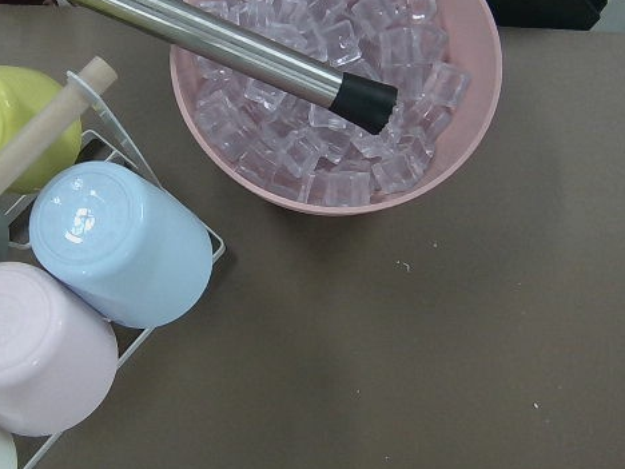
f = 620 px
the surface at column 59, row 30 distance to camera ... 0.46 m
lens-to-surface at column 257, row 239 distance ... 0.44 m
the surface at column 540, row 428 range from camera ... 0.42 m
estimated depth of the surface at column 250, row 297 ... 0.43 m
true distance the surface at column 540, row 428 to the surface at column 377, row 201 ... 0.19 m
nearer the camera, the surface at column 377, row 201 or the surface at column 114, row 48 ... the surface at column 377, row 201
